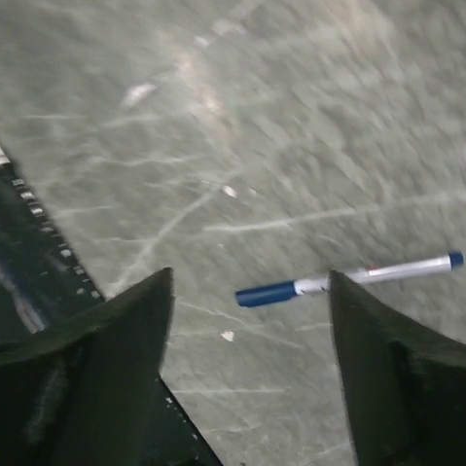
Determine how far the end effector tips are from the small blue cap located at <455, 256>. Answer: 14 cm
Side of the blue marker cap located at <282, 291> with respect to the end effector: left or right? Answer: right
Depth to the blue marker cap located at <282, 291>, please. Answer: 25 cm
